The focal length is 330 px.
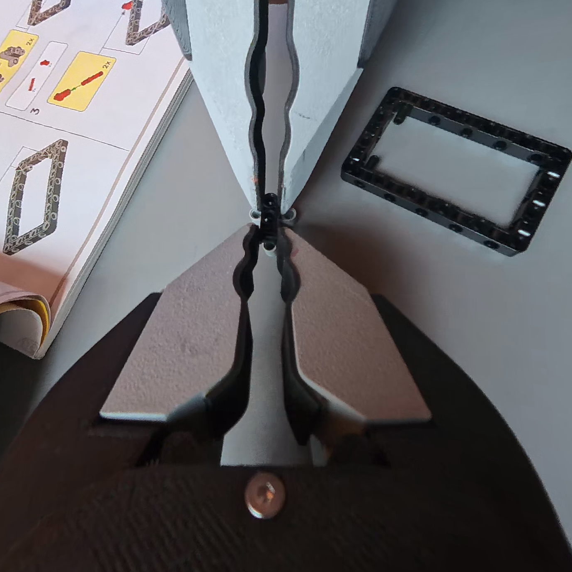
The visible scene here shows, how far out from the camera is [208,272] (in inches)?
4.04

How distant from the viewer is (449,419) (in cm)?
6.8

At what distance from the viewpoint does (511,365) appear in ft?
0.480

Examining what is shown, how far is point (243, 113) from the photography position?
122 mm

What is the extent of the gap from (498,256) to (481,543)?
0.444ft

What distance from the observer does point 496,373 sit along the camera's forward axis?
14.6 centimetres

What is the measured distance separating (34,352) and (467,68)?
26.5cm

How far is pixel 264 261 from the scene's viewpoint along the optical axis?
16.5 centimetres

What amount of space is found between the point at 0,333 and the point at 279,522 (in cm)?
18.3

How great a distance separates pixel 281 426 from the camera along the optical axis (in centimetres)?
15.0

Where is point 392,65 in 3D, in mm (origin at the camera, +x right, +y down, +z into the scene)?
(58, -123, 179)

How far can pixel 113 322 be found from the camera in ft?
0.544

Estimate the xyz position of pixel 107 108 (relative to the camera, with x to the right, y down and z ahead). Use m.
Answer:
(-0.107, -0.107, 0.186)

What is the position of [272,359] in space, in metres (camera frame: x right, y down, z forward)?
(-0.007, 0.032, 0.155)

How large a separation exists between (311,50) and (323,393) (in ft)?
0.361

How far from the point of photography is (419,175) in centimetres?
16.6

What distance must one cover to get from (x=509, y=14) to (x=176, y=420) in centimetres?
25.2
